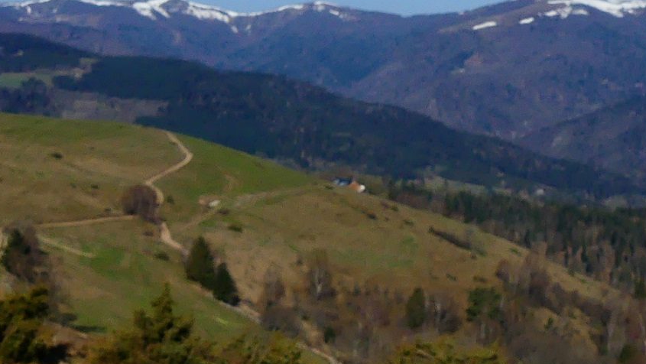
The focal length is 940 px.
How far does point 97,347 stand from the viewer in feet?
102

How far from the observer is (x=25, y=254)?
263ft

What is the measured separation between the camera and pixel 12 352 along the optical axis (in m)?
29.4

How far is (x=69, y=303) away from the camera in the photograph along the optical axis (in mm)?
73306

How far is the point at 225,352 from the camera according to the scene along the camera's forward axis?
33.9m

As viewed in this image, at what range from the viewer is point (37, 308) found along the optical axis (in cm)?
3113

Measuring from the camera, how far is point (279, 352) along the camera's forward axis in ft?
102

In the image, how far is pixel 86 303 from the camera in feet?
248

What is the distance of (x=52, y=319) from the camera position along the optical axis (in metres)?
59.1
